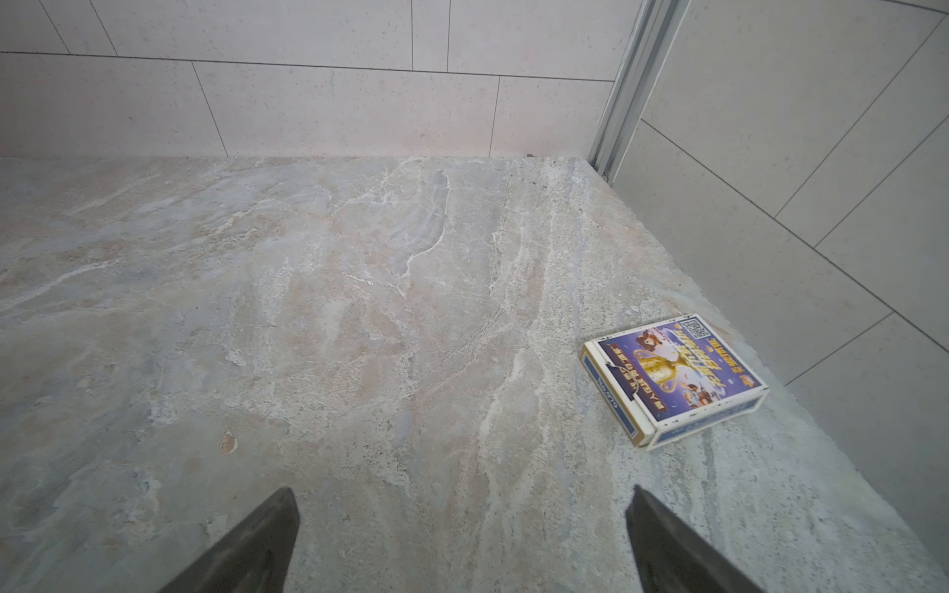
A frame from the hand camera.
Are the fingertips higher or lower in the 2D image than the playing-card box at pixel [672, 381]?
Lower.

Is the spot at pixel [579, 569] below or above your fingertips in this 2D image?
Below.

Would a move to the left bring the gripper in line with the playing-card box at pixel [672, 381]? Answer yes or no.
No.

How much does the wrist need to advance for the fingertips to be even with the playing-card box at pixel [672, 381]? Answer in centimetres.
9.4 cm.

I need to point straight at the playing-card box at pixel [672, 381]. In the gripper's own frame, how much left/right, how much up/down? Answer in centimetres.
12.2 cm to the right / 3.0 cm down.

